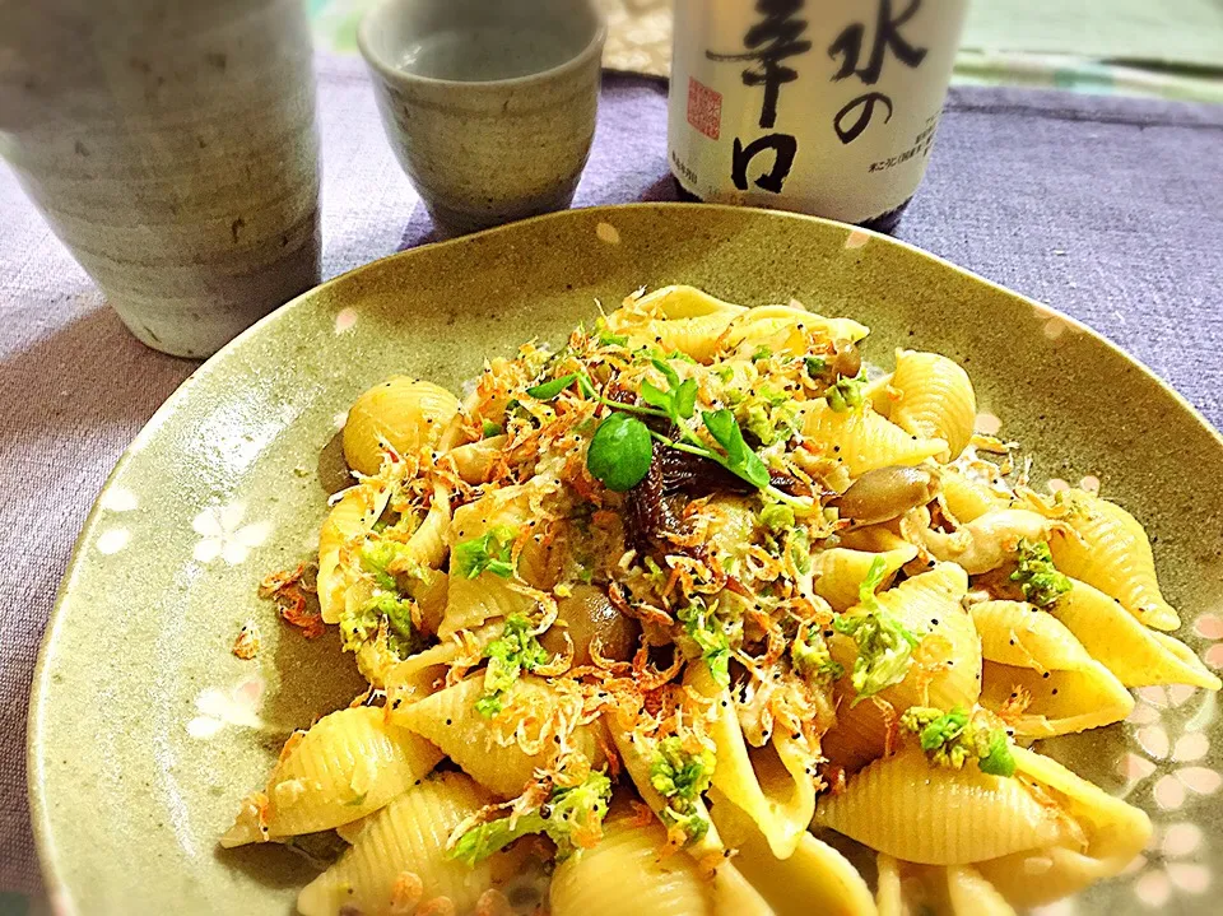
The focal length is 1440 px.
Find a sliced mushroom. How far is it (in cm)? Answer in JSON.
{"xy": [886, 494], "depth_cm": 24.9}
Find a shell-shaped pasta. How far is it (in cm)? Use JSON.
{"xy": [938, 813], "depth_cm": 22.3}
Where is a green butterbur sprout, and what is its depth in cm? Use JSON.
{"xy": [548, 819], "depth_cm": 22.2}
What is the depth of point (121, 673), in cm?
23.9
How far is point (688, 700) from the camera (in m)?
0.233
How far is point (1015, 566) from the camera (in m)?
0.254
